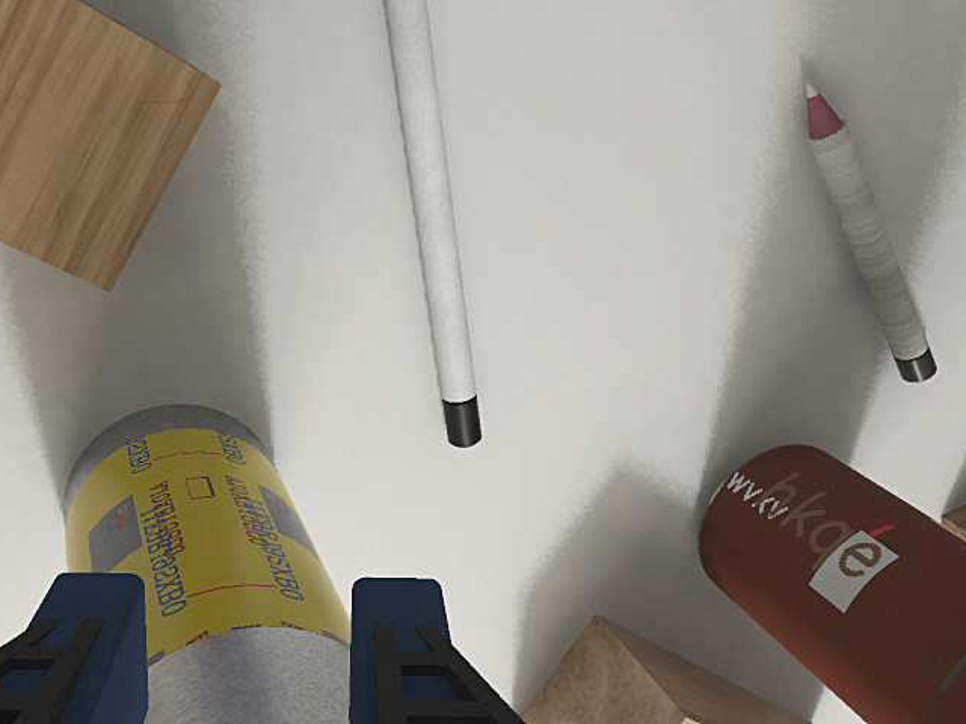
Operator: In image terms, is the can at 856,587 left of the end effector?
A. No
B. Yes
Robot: A
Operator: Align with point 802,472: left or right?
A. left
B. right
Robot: B
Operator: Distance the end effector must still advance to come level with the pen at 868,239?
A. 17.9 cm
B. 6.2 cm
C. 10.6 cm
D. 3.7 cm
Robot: A
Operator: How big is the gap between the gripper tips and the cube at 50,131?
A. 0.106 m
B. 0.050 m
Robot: A
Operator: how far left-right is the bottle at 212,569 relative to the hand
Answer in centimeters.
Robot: 1.3 cm left.
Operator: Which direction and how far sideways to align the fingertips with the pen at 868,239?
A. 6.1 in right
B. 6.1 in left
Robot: A
